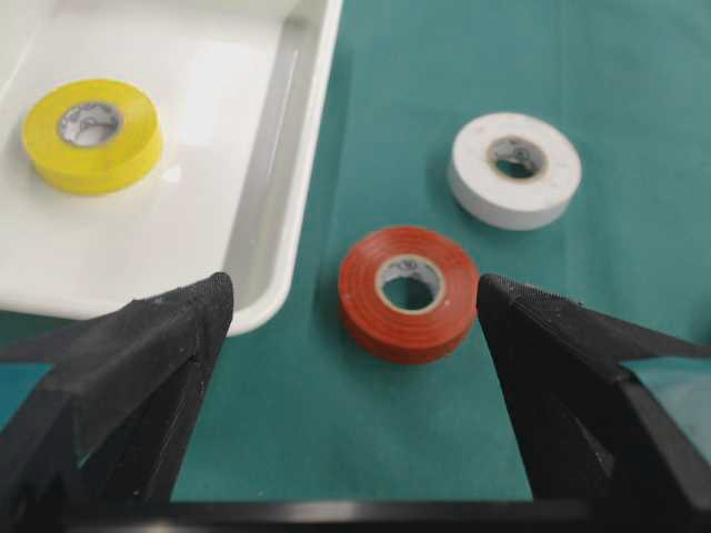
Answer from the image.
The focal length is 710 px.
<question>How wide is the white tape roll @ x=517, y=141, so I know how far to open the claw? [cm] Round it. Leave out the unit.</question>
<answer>7</answer>
